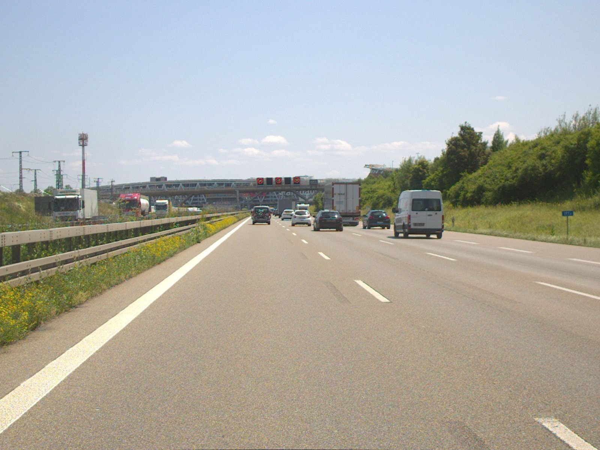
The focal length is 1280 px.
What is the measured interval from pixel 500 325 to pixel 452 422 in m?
7.85

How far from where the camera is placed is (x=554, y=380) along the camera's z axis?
11697 mm

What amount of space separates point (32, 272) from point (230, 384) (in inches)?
283

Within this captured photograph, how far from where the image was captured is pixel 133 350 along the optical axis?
1376 centimetres

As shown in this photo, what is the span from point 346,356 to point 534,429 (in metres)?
4.42

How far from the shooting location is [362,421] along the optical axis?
30.5 ft

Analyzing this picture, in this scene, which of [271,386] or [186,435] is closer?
[186,435]

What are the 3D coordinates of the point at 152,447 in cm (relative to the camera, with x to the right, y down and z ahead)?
(-94, 142, 823)

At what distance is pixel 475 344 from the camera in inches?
577

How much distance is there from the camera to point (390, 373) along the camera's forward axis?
12.0m

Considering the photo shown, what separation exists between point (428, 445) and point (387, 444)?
0.89ft

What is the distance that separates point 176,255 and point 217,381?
982 inches

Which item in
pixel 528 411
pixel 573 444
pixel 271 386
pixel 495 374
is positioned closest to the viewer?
pixel 573 444

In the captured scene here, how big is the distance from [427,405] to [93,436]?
2.87 meters

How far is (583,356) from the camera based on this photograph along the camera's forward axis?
13.7 meters

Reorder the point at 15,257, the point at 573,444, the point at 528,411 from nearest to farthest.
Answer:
the point at 573,444 → the point at 528,411 → the point at 15,257

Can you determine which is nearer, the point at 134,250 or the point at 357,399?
the point at 357,399

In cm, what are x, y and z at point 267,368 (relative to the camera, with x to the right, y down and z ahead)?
(-31, 137, 1227)

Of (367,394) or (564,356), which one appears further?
(564,356)

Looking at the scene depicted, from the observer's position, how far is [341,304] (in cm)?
2026

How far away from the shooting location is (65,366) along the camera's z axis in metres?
12.3

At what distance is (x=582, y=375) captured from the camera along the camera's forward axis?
12.0 meters

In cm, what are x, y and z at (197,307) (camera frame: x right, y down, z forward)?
(-157, 126, 1960)
